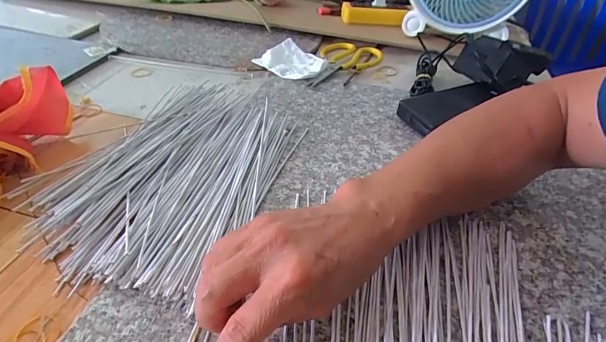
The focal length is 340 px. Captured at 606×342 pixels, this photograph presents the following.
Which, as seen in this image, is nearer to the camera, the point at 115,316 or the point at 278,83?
the point at 115,316

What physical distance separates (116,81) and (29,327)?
417mm

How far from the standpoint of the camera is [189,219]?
0.303 metres

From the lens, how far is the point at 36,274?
281 millimetres

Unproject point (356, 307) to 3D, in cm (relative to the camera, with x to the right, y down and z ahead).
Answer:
(4.1, 10.4, 25.8)

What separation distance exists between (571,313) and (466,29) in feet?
1.631

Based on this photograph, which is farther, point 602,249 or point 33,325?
point 602,249

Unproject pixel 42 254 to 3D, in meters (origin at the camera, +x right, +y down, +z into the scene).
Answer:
(-0.227, 0.072, 0.294)

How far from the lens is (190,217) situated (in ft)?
1.003

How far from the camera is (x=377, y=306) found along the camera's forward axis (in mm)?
261

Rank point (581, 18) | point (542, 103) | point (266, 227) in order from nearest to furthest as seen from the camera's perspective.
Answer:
point (266, 227)
point (542, 103)
point (581, 18)

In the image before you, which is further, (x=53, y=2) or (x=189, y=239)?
(x=53, y=2)

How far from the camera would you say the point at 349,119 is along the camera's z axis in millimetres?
453

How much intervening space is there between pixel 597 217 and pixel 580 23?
1.146 meters

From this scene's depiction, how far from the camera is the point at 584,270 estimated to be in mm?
289

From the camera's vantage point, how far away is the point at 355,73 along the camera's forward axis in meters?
0.559

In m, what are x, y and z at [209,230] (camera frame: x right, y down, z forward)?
(-0.083, 0.052, 0.299)

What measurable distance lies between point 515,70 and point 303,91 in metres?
0.298

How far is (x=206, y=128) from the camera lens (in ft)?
1.312

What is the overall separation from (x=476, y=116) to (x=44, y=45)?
29.27 inches

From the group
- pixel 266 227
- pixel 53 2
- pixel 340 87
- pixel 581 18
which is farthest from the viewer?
pixel 581 18

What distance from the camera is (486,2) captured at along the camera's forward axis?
56.6cm

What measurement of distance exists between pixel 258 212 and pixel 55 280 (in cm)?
17.6
